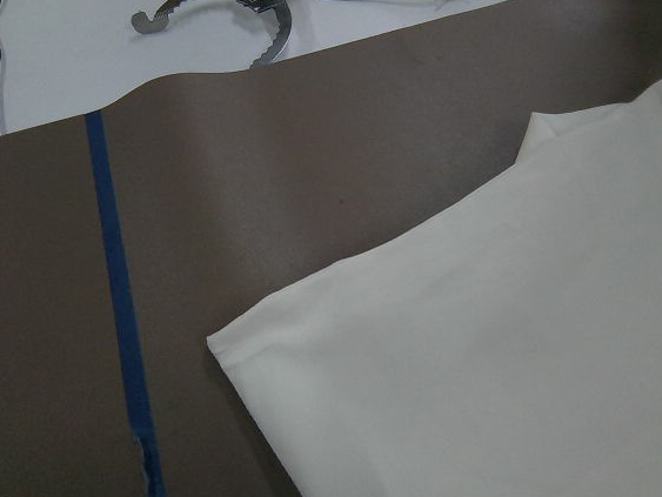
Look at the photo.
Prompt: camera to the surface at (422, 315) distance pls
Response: About 26.0 centimetres from the camera.

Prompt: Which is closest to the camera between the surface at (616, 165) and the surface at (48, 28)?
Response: The surface at (616, 165) is the nearer one.

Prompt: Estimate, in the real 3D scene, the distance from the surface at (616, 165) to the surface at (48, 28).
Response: Around 52.4 centimetres.

